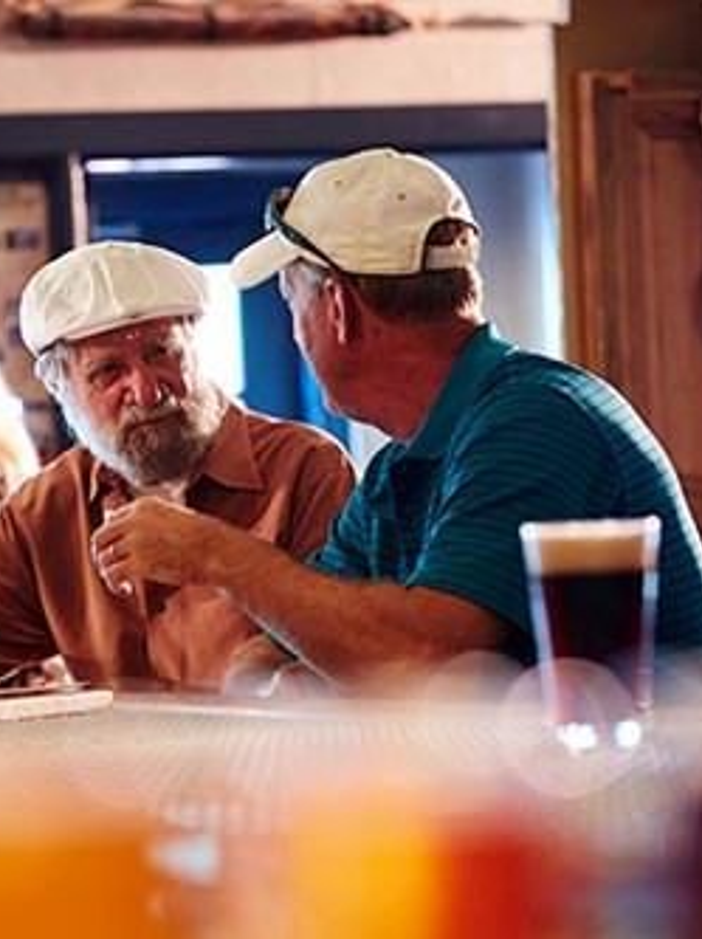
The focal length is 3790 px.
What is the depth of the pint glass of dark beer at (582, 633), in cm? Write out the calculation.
Opposite edges: (589, 520), (601, 746)
Real size ≈ 14.6 cm
Size in pixels = sqrt((601 - 589)^2 + (746 - 520)^2) = 226 px
Depth = focal length * real size / size in pixels = 3790 * 14.6 / 226 = 244.8 cm
